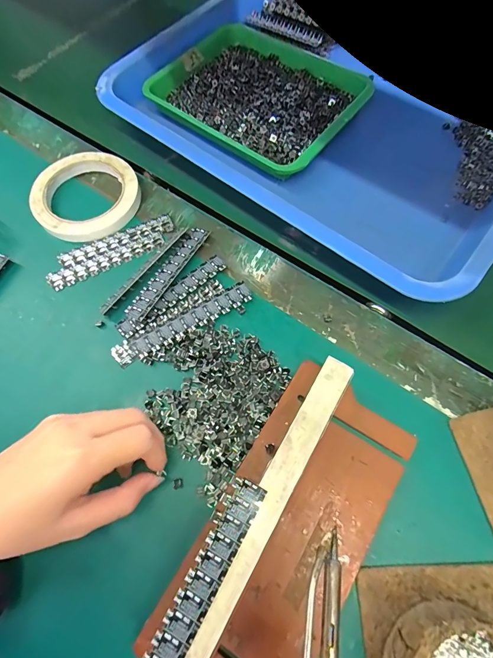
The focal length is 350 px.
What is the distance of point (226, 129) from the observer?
381mm

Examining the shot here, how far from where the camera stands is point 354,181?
367 millimetres

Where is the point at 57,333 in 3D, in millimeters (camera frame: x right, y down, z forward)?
(-164, 4, 304)

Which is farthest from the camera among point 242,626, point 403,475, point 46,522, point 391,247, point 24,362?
point 391,247

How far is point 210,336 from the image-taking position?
294mm

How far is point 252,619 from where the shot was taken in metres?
0.22

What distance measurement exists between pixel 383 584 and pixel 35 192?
17.30 inches

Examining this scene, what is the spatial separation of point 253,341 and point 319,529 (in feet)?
0.47

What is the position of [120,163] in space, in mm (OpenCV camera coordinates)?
(-129, -170, 361)

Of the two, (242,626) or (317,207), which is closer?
(242,626)

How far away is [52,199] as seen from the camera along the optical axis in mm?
359

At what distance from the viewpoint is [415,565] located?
234 millimetres

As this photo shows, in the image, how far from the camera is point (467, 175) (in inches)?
14.24

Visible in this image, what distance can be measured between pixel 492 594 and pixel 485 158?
0.39 meters

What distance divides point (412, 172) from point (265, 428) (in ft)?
1.00

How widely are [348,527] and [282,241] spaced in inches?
9.69

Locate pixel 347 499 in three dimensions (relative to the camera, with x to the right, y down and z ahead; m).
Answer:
(0.071, 0.119, 0.245)

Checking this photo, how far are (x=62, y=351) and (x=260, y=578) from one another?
23.1 centimetres

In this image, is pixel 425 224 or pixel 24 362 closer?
pixel 24 362

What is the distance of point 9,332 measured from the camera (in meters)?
0.30

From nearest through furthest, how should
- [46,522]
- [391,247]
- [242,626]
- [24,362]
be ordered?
[46,522], [242,626], [24,362], [391,247]

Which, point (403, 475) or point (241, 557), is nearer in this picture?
point (241, 557)

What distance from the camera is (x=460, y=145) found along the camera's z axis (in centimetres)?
37.8
